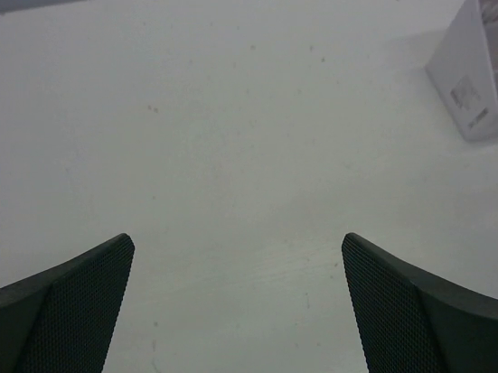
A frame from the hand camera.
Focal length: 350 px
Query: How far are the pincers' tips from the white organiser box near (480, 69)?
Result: around 439 millimeters
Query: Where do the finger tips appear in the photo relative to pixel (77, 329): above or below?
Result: above
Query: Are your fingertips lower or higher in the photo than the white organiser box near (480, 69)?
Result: lower
